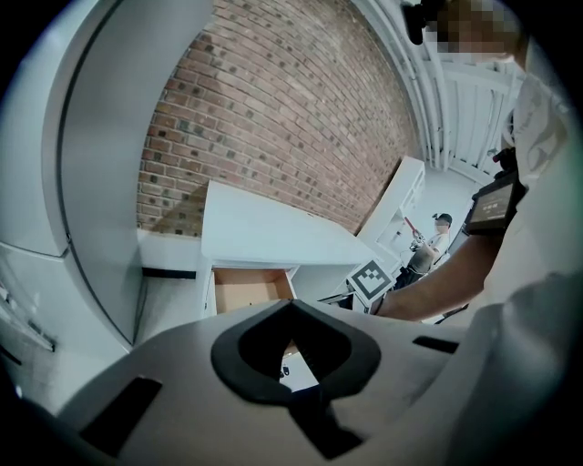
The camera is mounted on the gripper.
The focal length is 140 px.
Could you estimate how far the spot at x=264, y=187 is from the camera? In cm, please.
85.2cm

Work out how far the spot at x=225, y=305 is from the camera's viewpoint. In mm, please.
412mm

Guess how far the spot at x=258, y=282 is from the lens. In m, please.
0.542m

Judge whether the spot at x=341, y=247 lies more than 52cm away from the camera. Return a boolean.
true

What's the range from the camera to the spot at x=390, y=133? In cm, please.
108.9cm

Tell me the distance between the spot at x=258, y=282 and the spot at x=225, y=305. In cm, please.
16.3cm

